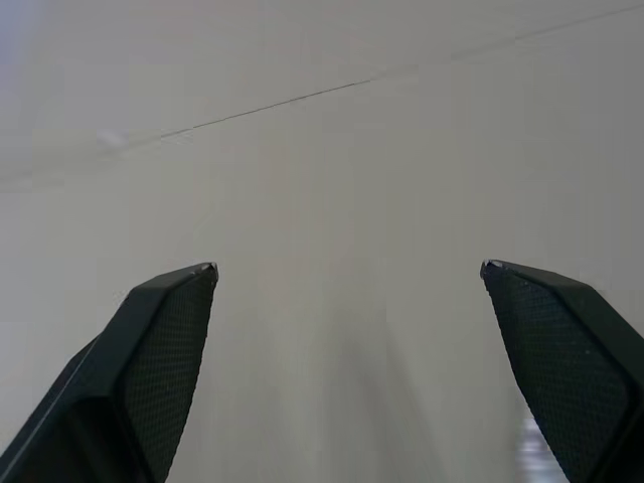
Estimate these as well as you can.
Would you say pixel column 352, row 364 is behind pixel column 479, row 59, depth-wise, from the camera's view?
1: Yes 2: No
-> 2
Which is closest to the camera between pixel column 348, row 461 and pixel column 124, row 151?
1: pixel column 124, row 151 2: pixel column 348, row 461
-> 2
Determine the distance from pixel column 479, row 59 to pixel column 356, row 310.
1: 182mm 2: 367mm
-> 1
distance camera pixel column 264, row 107
1: 521mm 2: 256mm 3: 1059mm 4: 126mm
-> 2
